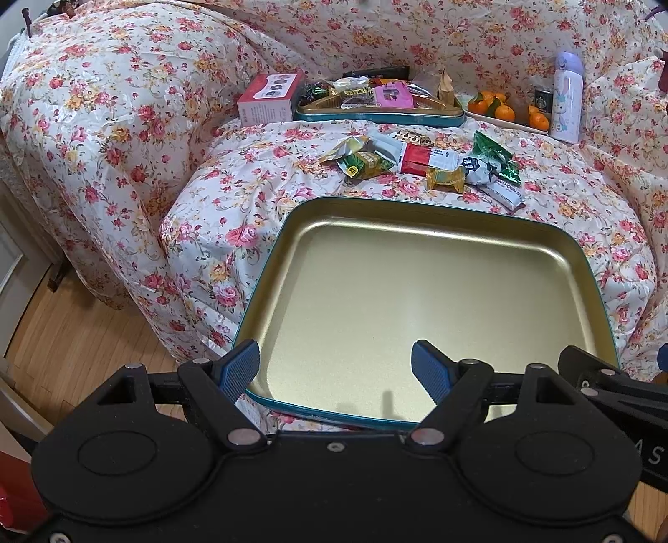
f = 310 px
> Along the viewing direction, how far away is the point at (537, 136)?
A. 114 cm
B. 72 cm
C. 45 cm
D. 28 cm
C. 45 cm
> how far away is the point at (180, 241) from the camera in this shot
A. 21 cm
B. 35 cm
B. 35 cm
> Estimate the distance from the camera to the point at (322, 315).
A. 56 cm
B. 119 cm
C. 26 cm
C. 26 cm
